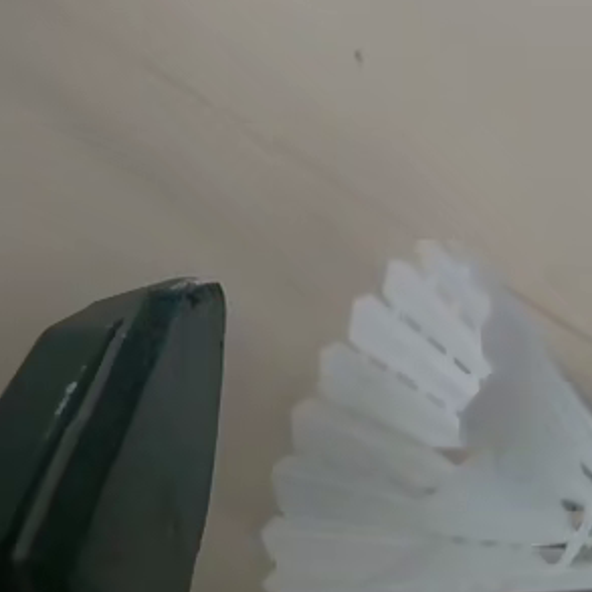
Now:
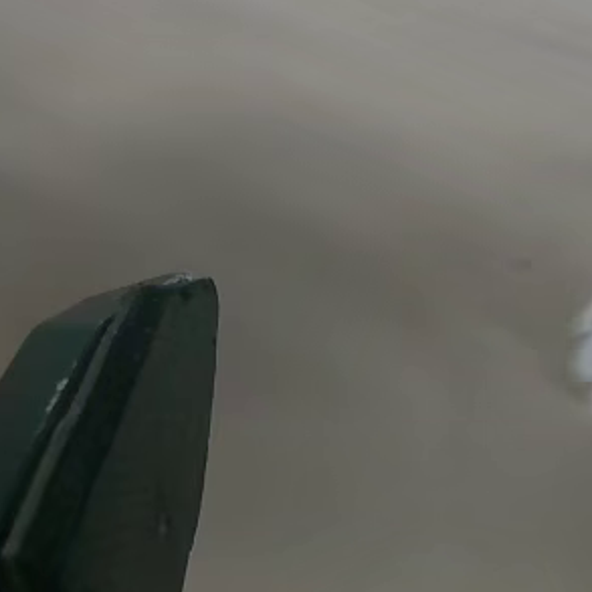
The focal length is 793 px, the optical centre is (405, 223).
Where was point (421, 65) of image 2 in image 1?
[361, 294]
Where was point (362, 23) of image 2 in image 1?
[300, 213]
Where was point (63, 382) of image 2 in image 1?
on the gripper
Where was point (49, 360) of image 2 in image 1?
on the gripper
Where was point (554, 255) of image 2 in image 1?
out of view
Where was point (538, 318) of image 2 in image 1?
out of view
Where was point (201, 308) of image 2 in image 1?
on the gripper
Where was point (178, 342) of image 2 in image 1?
on the gripper
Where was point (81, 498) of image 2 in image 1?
on the gripper
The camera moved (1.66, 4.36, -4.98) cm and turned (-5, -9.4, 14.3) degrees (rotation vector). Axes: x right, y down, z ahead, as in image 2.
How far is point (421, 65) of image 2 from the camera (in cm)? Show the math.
Match in image 1: (361, 294)
Lens distortion: small
With the camera's turn undone = (361, 294) rotated by (5, 9.4, -14.3) degrees = (500, 218)
Parallax in y = 218 - 65 = 153 px
Pixels from centre = 218 - 223 = -5 px
Depth = (focal length · move down - pixels from centre · move ahead) / parallax = (793 · 4.36 - (-5) · (-4.98)) / 153 = (3457.48 - 24.9) / 153 = 3432.58 / 153 = 22.4 cm
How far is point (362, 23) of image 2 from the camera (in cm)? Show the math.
Match in image 1: (300, 213)
Lens distortion: small
With the camera's turn undone = (300, 213) rotated by (5, 9.4, -14.3) degrees = (421, 155)
Parallax in y = 155 - 23 = 132 px
Pixels from centre = 155 - 223 = -68 px
Depth = (focal length · move down - pixels from centre · move ahead) / parallax = (793 · 4.36 - (-68) · (-4.98)) / 132 = (3457.48 - 338.64) / 132 = 3118.84 / 132 = 23.6 cm
